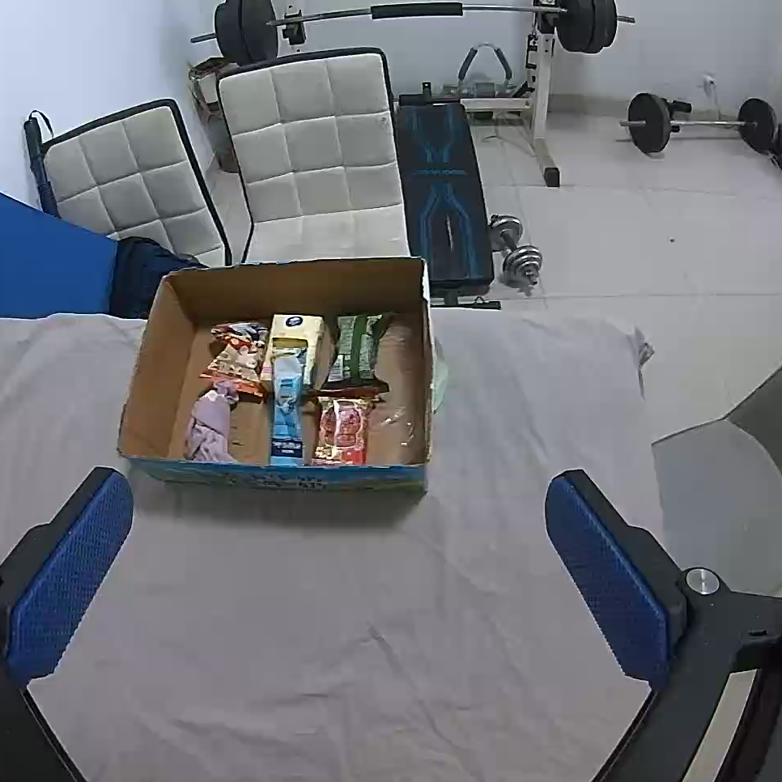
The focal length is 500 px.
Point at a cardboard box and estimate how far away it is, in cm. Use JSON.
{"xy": [194, 300], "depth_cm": 71.4}
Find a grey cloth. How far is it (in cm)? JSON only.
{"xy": [280, 662], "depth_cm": 46.6}
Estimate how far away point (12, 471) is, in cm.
64.0
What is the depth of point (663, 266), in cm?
171.1
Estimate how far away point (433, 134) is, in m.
1.904
